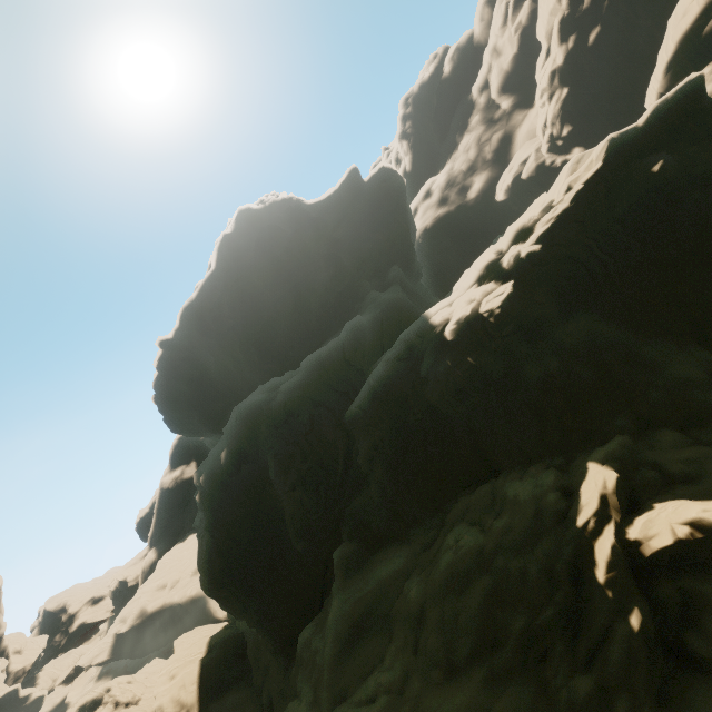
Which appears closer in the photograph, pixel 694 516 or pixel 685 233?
pixel 694 516

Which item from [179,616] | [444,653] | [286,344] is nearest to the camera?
[444,653]

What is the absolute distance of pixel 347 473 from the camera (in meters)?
26.8

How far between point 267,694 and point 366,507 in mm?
19435

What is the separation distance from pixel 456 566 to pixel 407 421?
28.5 feet

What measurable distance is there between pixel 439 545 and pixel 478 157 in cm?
8268

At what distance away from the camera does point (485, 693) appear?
41.9 ft

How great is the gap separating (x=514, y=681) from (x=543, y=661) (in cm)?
126

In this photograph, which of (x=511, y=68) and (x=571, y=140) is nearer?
(x=571, y=140)

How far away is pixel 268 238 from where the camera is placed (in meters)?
42.8

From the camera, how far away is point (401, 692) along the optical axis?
1474 centimetres

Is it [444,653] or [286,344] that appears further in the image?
[286,344]

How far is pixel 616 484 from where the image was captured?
13086mm

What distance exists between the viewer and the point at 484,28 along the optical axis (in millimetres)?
79188

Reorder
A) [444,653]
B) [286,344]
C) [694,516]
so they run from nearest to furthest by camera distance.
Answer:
[694,516] → [444,653] → [286,344]

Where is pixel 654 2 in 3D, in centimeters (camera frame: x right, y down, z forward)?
(3587, -4242, 4275)

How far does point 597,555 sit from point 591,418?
6.54 metres

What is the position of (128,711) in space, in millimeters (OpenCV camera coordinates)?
(-28259, 44150, 44219)

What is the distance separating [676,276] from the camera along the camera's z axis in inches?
712

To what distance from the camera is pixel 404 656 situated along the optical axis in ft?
52.1

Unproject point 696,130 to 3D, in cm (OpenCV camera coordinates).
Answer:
(1666, -1101, 1739)

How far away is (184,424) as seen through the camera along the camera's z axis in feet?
175

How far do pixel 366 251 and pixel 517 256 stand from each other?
103 feet
